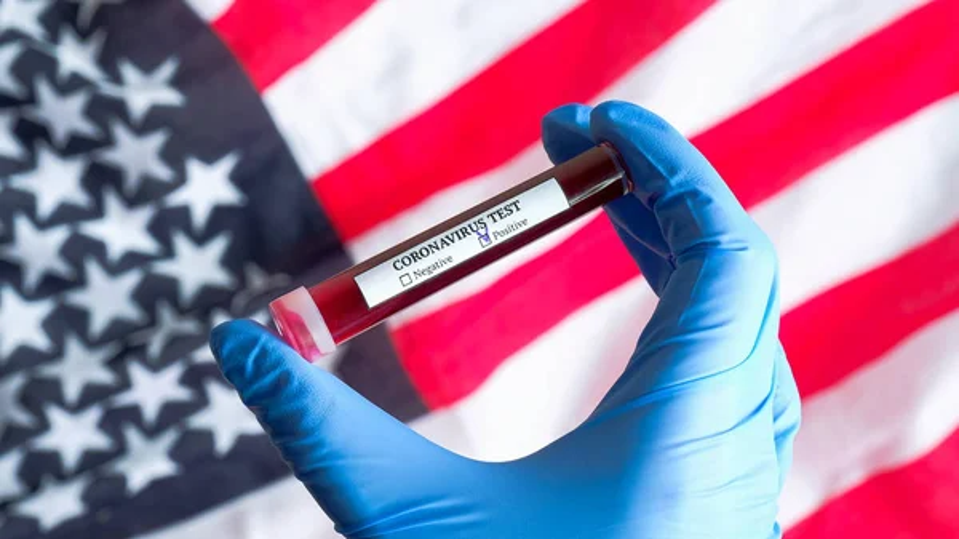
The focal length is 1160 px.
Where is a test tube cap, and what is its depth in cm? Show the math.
Pixel: (302, 325)
Opposite edges: (283, 295), (323, 355)
Size in the image = sqrt((323 - 283)^2 + (355 - 295)^2) = 72 px
True size: about 1.4 cm
Depth = focal length * true size / size in the image = 1160 * 1.4 / 72 = 22.6 cm
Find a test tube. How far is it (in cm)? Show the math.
Pixel: (446, 255)
Opposite edges: (280, 335), (619, 165)
Size in the image = sqrt((619 - 280)^2 + (335 - 165)^2) = 379 px
True size: about 7.6 cm
Depth = focal length * true size / size in the image = 1160 * 7.6 / 379 = 23.3 cm
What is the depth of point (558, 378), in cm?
29.2
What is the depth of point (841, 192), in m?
0.29
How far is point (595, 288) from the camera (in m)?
0.29
